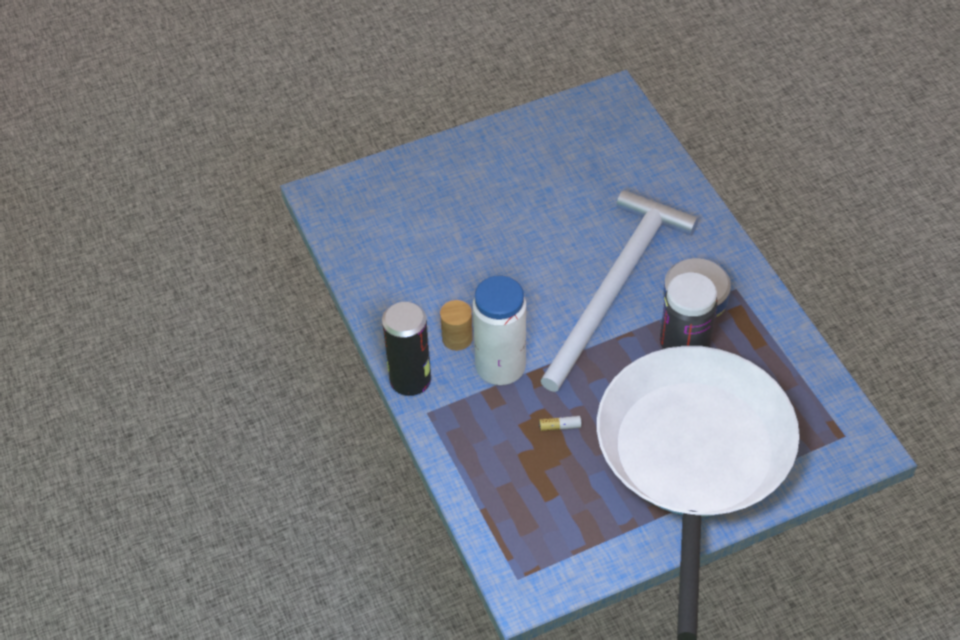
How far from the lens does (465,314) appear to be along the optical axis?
191.2cm

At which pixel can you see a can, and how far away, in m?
(407,348), 1.818 m

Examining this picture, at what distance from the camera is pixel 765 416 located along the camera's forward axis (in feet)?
6.11

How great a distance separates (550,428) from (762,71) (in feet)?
5.55

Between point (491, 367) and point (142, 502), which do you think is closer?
point (491, 367)

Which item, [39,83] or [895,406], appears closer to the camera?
[895,406]

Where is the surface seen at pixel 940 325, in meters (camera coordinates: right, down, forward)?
(0.876, 0.010, 2.888)

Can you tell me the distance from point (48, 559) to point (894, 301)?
1.64 meters

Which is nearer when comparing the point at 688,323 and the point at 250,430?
the point at 688,323

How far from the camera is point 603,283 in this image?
1978mm

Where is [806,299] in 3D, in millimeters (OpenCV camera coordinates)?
(631, -40, 2933)

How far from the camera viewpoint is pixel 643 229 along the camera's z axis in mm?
2028

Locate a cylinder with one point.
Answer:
(456,325)

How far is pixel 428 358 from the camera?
186.8 cm

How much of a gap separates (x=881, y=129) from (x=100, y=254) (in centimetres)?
163.8

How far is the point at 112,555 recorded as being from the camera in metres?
2.63

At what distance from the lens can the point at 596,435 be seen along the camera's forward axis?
6.110 feet

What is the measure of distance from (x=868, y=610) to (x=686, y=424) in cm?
85.4

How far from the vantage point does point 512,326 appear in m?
1.81
